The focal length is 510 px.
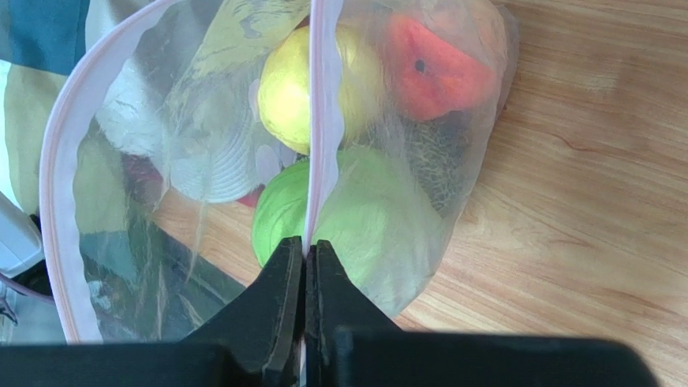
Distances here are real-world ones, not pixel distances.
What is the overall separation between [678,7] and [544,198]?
0.145 metres

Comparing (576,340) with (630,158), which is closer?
(576,340)

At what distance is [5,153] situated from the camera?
57.0 cm

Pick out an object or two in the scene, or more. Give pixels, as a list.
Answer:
- yellow fruit (301, 84)
- green melon (349, 221)

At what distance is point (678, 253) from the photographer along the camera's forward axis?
1.126 feet

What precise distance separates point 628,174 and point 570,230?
53 millimetres

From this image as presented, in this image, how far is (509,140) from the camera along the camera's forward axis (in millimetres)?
394

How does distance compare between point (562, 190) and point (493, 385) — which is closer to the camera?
point (493, 385)

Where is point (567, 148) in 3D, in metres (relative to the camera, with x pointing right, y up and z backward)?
(0.158, 0.032, -0.373)

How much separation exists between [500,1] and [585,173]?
0.141 m

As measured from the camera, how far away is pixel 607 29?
35.4 centimetres

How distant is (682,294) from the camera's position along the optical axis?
34.3cm

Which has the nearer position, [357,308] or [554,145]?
[357,308]

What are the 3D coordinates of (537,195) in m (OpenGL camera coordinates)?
(0.141, -0.001, -0.386)

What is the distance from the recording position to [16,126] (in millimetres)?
548

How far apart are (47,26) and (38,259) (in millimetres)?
257

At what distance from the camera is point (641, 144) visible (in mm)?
349

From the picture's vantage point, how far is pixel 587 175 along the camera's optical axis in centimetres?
36.8
